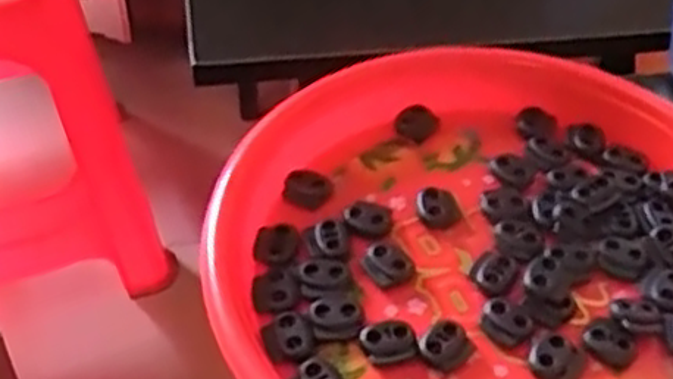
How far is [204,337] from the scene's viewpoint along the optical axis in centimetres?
123.6

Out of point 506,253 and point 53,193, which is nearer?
point 506,253

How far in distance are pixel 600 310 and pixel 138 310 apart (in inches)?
36.61

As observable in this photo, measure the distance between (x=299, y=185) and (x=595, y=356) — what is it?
150 mm

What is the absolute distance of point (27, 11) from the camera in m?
1.038

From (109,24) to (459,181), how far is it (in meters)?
1.239

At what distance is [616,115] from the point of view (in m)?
0.465

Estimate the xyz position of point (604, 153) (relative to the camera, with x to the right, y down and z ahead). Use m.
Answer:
(0.130, -0.017, 0.449)

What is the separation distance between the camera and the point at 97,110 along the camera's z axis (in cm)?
117.4

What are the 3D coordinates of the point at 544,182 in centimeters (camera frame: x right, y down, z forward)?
(9.7, -0.3, 43.3)

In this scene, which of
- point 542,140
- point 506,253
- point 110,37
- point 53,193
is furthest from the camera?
point 110,37

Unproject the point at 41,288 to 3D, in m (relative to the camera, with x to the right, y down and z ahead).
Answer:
(-0.373, 0.125, 1.221)

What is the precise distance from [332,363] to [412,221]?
0.275 ft

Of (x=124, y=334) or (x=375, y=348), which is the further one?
(x=124, y=334)

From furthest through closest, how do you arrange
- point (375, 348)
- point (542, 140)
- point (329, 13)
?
point (329, 13), point (542, 140), point (375, 348)

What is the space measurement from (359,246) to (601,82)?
0.524ft

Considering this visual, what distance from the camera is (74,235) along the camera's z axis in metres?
1.213

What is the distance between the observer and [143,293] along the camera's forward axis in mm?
1287

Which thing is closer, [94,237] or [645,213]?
[645,213]

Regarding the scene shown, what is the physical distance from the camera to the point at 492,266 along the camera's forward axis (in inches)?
15.60

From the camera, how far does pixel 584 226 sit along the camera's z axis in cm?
41.3

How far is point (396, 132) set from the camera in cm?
45.8

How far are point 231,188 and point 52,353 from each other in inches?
34.74
